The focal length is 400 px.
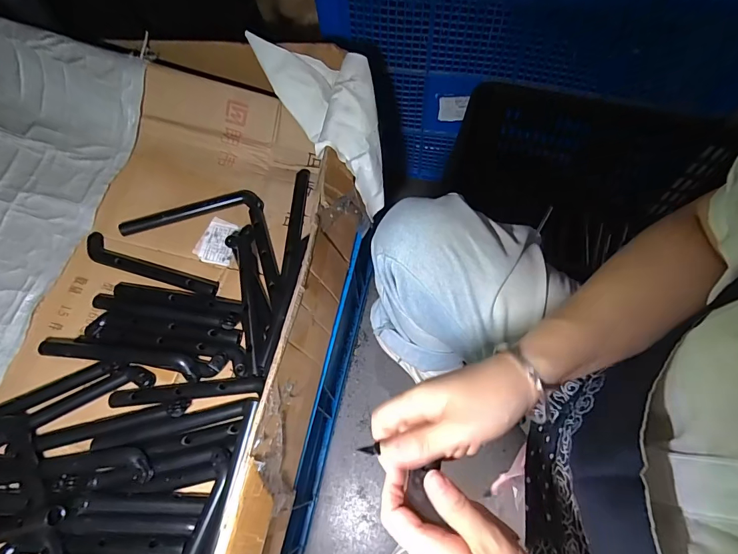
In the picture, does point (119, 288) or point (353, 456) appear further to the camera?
point (353, 456)

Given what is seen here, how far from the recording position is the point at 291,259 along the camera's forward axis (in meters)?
0.66

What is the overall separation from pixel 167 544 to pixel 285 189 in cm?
56.6

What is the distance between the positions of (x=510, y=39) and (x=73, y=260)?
83.3cm

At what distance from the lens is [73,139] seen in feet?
2.38

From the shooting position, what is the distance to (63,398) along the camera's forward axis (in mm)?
587

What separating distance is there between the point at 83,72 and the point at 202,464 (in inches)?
27.04

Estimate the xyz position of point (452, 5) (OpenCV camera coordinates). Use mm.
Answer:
(140, -453, 671)

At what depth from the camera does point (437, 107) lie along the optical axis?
861 millimetres

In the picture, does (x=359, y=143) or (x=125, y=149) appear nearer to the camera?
(x=359, y=143)

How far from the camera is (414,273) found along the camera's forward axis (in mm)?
451

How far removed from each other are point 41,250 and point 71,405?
27.5cm

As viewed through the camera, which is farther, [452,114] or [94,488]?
[452,114]

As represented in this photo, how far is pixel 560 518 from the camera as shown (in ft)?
1.21

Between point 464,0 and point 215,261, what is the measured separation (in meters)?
0.60

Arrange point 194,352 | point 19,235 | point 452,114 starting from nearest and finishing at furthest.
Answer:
point 194,352
point 19,235
point 452,114

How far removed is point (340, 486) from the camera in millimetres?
754

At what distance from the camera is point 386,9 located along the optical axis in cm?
70.3

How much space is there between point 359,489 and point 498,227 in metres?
0.56

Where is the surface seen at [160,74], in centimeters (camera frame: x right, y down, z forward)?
(-37.0, -36.0, 71.5)

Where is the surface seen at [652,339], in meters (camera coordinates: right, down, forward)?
(0.222, 0.049, 0.314)

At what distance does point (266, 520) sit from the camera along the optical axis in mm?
455

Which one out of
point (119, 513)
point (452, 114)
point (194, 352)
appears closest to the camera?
point (119, 513)
